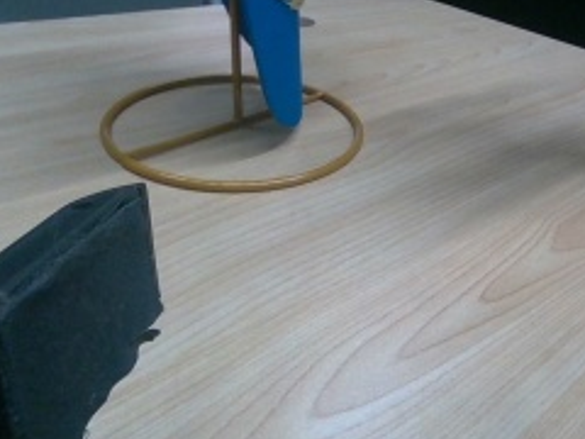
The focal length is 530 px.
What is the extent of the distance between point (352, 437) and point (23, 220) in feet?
0.575

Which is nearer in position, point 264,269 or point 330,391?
point 330,391

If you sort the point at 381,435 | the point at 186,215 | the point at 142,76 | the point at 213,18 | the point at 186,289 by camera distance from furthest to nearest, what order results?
the point at 213,18
the point at 142,76
the point at 186,215
the point at 186,289
the point at 381,435

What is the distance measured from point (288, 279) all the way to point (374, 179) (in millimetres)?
96

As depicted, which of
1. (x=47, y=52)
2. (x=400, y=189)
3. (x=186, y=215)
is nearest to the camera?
(x=186, y=215)

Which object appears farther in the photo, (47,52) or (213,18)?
(213,18)

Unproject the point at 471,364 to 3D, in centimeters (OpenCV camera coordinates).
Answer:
(6.4, 5.2, 18.6)

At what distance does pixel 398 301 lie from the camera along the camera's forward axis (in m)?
0.212

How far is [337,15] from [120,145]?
1.202 ft

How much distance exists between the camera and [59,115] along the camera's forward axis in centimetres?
33.9

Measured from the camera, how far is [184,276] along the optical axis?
8.74 inches

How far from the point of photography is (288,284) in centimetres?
21.9

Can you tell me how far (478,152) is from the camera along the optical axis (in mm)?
327

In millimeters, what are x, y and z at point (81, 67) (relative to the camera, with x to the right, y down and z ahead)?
(-158, -116, 412)

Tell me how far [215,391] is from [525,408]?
102 millimetres

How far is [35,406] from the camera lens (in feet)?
0.217

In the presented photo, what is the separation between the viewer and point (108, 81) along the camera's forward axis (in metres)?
0.391

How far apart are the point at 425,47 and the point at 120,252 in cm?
49.0

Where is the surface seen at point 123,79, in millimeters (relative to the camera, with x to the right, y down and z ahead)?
(-122, -103, 395)

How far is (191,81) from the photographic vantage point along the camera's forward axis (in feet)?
1.275

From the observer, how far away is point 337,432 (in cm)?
16.5

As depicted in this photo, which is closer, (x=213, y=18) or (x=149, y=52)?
(x=149, y=52)

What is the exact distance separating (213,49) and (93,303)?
1.382 ft
